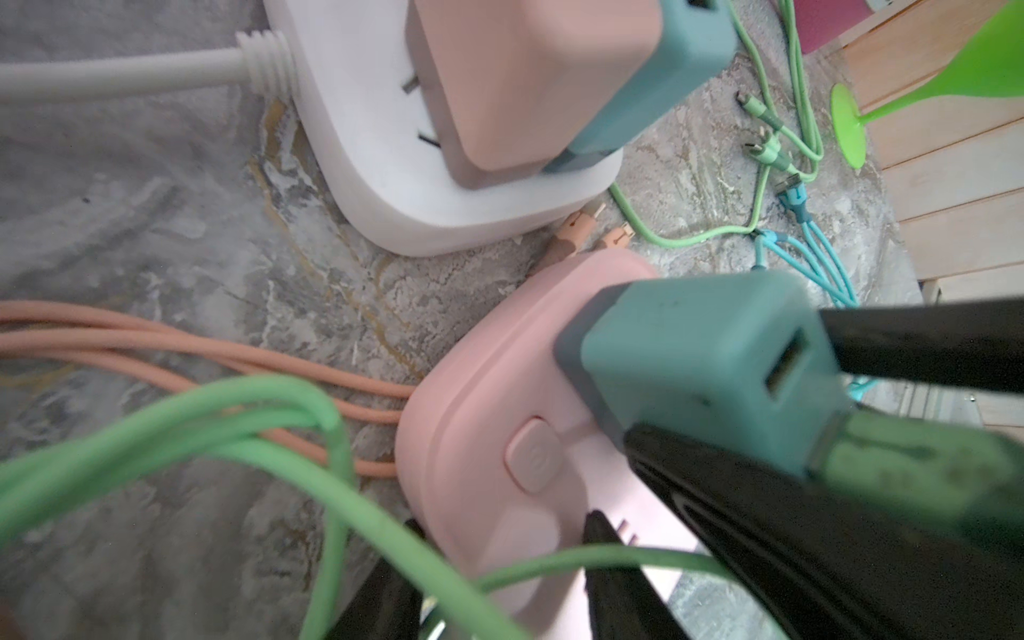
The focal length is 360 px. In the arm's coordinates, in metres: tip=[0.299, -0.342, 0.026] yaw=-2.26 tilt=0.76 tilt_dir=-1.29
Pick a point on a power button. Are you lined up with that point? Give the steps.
Power button: at (535, 454)
Where the gripper would land if it went straight down: (500, 534)
Gap right in the image ≈ 0.003 m
Gap up in the image ≈ 0.020 m
Image right, in the arm's axes = (cos(yaw), sin(yaw)) = (cos(-2.26), sin(-2.26)) = (-0.636, -0.772)
Image up, in the arm's axes = (-sin(yaw), cos(yaw)) = (0.772, -0.636)
Move = gap right × image right + gap up × image up = 0.003 × (-0.636, -0.772) + 0.020 × (0.772, -0.636) = (0.014, -0.015) m
Goal = tip + move = (0.299, -0.342) + (0.014, -0.015) = (0.313, -0.357) m
Distance to move = √(0.014² + (-0.015)²) = 0.021 m
Lined up (within 0.02 m)? 0.021 ≥ 0.02, so no
